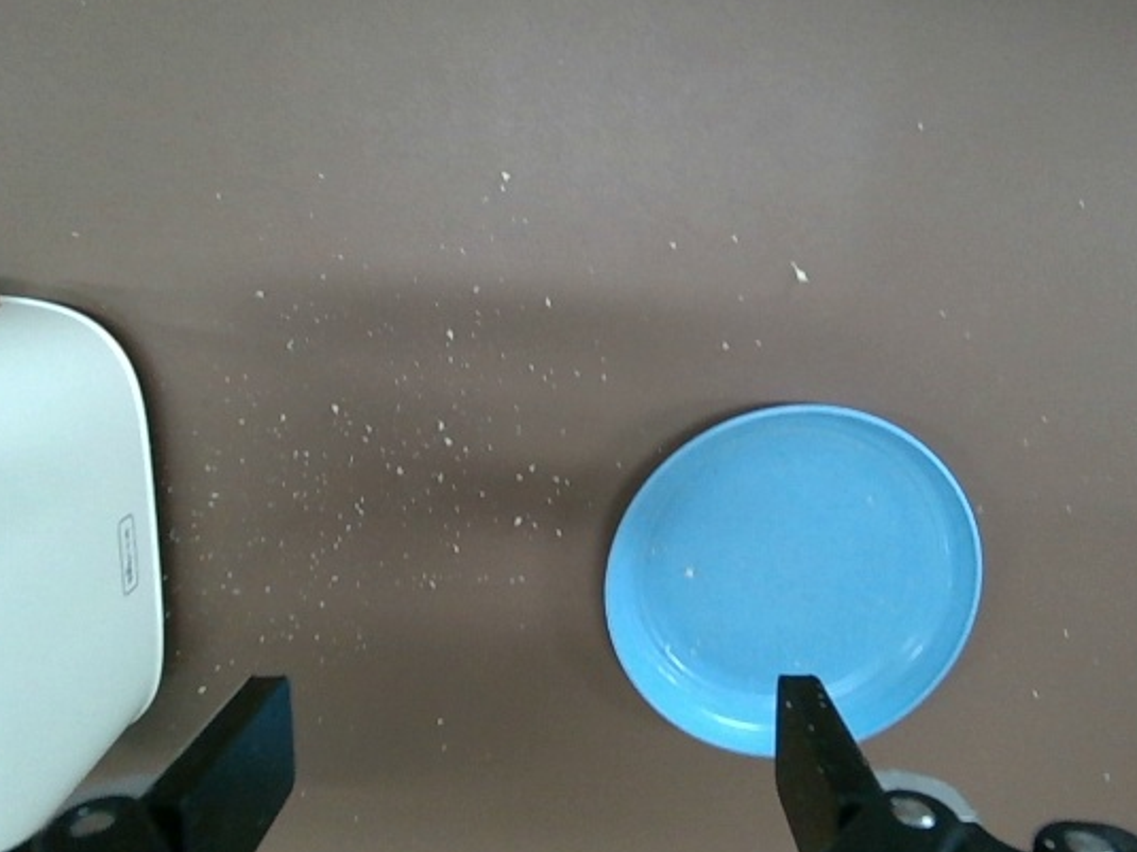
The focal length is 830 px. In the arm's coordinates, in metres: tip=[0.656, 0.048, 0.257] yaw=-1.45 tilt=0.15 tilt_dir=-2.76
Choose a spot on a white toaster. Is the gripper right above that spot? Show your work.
White toaster: at (32, 576)
Spot straight below the gripper: (548, 383)
Offset right in the image ≈ -0.199 m
Offset up in the image ≈ -0.042 m
Image right, in the arm's axes = (cos(yaw), sin(yaw)) = (cos(-1.45), sin(-1.45)) = (0.121, -0.993)
Image up, in the arm's axes = (-sin(yaw), cos(yaw)) = (0.993, 0.121)
Move = offset right × image right + offset up × image up = -0.199 × (0.121, -0.993) + (-0.042) × (0.993, 0.121) = (-0.066, 0.193) m
New position = tip + move = (0.656, 0.048) + (-0.066, 0.193) = (0.590, 0.241) m
Distance to move = √((-0.066)² + 0.193²) = 0.204 m
Lined up (within 0.02 m)? 0.204 ≥ 0.02, so no
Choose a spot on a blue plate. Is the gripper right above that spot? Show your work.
Blue plate: at (802, 542)
Spot straight below the gripper: (548, 383)
Offset right in the image ≈ 0.133 m
Offset up in the image ≈ -0.091 m
Image right, in the arm's axes = (cos(yaw), sin(yaw)) = (cos(-1.45), sin(-1.45)) = (0.121, -0.993)
Image up, in the arm's axes = (-sin(yaw), cos(yaw)) = (0.993, 0.121)
Move = offset right × image right + offset up × image up = 0.133 × (0.121, -0.993) + (-0.091) × (0.993, 0.121) = (-0.074, -0.143) m
New position = tip + move = (0.656, 0.048) + (-0.074, -0.143) = (0.582, -0.095) m
Distance to move = √((-0.074)² + (-0.143)²) = 0.161 m
Lined up (within 0.02 m)? 0.161 ≥ 0.02, so no
